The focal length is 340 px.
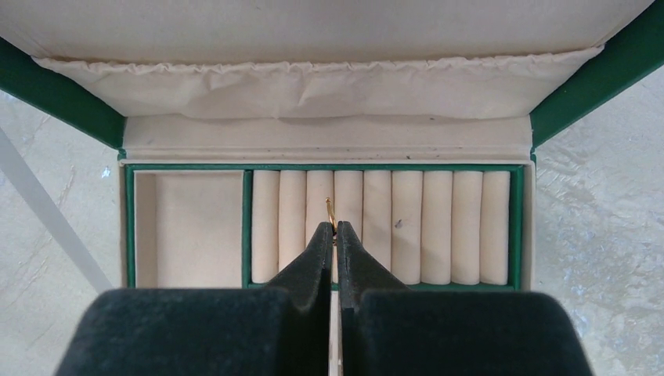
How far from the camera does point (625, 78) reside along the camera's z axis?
12.0cm

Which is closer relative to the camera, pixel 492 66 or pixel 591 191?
pixel 492 66

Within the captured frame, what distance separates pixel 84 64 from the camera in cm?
13.1

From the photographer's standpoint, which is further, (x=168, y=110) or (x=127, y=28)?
(x=168, y=110)

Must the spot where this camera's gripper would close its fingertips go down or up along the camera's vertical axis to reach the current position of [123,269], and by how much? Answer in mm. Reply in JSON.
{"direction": "down", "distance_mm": 26}

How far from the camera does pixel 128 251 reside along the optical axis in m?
0.185

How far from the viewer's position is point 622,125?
0.767 ft

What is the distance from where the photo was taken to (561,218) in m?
0.237

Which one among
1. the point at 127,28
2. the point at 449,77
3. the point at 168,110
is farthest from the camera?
the point at 168,110

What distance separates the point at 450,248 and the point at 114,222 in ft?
0.761

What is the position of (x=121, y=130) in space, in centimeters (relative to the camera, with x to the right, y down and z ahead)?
(-11.7, -3.4, 18.1)

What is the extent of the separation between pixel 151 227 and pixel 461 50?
0.185 meters

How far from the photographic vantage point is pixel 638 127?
234 mm

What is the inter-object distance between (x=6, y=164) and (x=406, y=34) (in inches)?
11.72

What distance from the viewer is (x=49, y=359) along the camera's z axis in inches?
9.86

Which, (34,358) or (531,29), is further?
(34,358)

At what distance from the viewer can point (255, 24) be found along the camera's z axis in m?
0.114

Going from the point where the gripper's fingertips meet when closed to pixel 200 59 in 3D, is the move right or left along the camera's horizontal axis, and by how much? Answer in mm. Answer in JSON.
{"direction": "left", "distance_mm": 52}

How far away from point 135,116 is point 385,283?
16.9 centimetres

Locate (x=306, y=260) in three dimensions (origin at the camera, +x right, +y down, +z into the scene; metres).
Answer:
(-0.009, 0.019, 0.098)

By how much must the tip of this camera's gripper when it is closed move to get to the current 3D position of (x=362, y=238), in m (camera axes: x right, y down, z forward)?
(0.015, 0.009, 0.037)

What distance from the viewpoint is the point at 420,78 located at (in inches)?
5.47

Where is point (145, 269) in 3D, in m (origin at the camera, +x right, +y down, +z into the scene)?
(-0.111, 0.043, 0.193)

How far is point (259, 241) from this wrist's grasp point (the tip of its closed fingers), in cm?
5.6

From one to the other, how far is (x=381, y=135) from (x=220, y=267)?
12.2 cm

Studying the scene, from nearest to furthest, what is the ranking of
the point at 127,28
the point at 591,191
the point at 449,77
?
the point at 127,28, the point at 449,77, the point at 591,191
